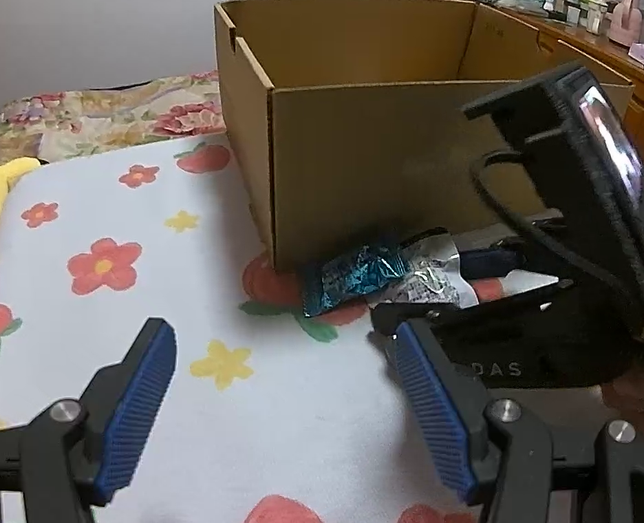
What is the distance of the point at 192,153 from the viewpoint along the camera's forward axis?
0.366 m

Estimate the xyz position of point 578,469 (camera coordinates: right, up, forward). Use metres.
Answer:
(0.053, -0.044, 0.068)

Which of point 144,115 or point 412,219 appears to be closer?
point 412,219

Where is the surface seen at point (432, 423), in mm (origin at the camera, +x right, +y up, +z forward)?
(26, -38, 90)

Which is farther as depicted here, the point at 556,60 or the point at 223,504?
the point at 556,60

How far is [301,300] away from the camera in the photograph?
0.834 feet

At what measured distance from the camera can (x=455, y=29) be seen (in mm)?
423

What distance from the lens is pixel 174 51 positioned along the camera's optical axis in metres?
1.782

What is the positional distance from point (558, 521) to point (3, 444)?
0.739ft

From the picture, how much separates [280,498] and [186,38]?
6.798ft

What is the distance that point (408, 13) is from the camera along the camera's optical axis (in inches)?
15.52

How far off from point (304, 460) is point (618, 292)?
0.150 m

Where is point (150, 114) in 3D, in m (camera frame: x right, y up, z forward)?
(-0.478, 0.405, 1.060)

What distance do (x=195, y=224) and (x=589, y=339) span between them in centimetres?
25.8

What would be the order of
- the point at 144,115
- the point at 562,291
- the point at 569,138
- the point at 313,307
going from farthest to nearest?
the point at 144,115 > the point at 313,307 > the point at 562,291 > the point at 569,138

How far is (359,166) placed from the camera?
0.223 meters

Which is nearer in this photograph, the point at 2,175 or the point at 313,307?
the point at 313,307

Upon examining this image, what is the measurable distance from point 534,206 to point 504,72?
0.594ft

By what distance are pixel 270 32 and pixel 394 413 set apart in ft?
1.151

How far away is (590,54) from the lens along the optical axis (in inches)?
45.35

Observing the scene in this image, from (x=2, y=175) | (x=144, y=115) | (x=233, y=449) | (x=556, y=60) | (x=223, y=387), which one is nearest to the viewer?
(x=233, y=449)

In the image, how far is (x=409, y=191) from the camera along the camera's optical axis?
0.250 m

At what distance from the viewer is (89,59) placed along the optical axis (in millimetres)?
1625
